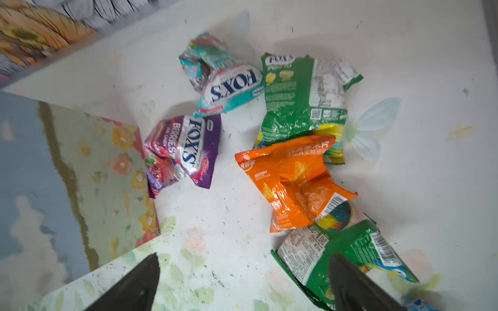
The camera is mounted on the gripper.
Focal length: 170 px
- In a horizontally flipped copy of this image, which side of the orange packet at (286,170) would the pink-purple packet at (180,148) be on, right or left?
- Right
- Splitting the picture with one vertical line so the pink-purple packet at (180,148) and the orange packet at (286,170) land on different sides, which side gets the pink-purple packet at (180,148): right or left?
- Left
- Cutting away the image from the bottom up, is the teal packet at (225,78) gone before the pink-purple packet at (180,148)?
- No
